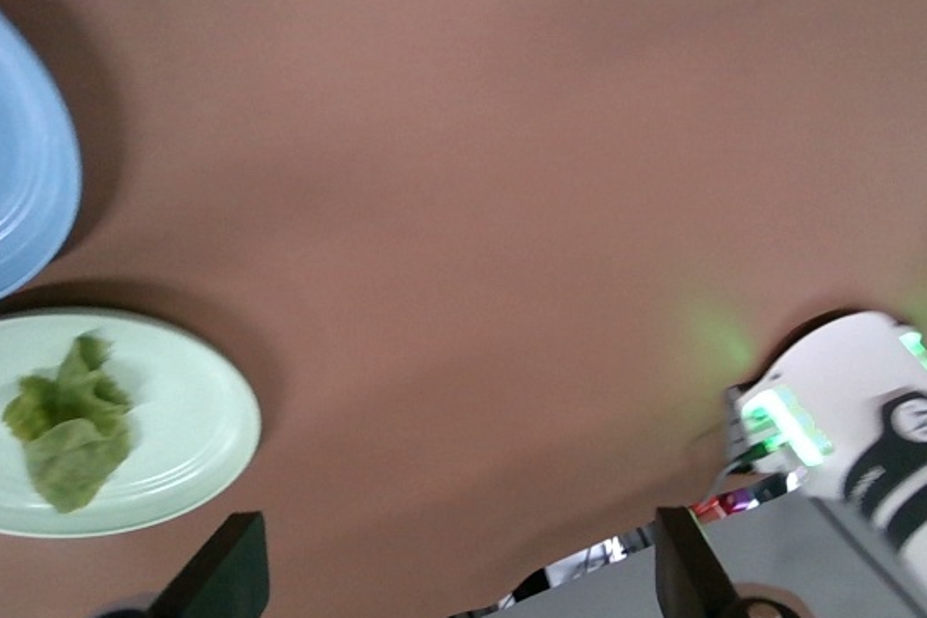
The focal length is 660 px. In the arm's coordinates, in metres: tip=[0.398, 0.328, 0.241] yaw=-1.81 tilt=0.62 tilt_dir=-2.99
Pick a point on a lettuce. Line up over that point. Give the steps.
Lettuce: pixel (69, 419)
Spot straight below the gripper: (359, 109)
Error right in the picture ≈ -0.196 m
Error up in the picture ≈ -0.159 m
Picture right, in the arm's axes = (cos(yaw), sin(yaw)) = (cos(-1.81), sin(-1.81)) = (-0.237, -0.972)
Picture up, in the arm's axes = (-sin(yaw), cos(yaw)) = (0.972, -0.237)
Move = error right × picture right + error up × picture up = -0.196 × (-0.237, -0.972) + (-0.159) × (0.972, -0.237) = (-0.108, 0.228) m
Goal = tip + move = (0.398, 0.328) + (-0.108, 0.228) = (0.290, 0.556) m
Distance to move = √((-0.108)² + 0.228²) = 0.252 m
Lined up before moving (within 0.02 m)? 0.252 ≥ 0.02, so no
